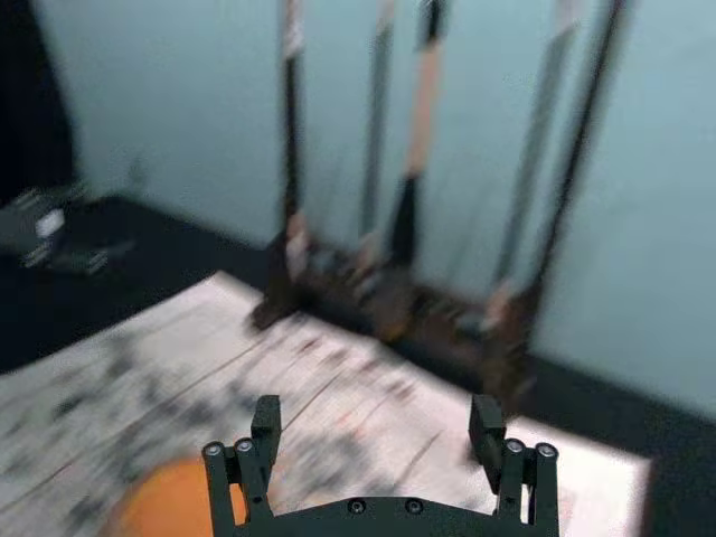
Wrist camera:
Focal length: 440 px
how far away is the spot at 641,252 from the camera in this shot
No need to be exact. 37 cm or so.
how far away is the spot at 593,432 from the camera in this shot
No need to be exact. 36 cm or so.
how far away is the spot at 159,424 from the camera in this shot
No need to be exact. 35 cm or so.
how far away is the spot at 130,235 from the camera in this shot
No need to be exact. 66 cm or so.
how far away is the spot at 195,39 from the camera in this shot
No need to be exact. 59 cm or so.
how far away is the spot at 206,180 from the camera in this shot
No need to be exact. 68 cm or so.
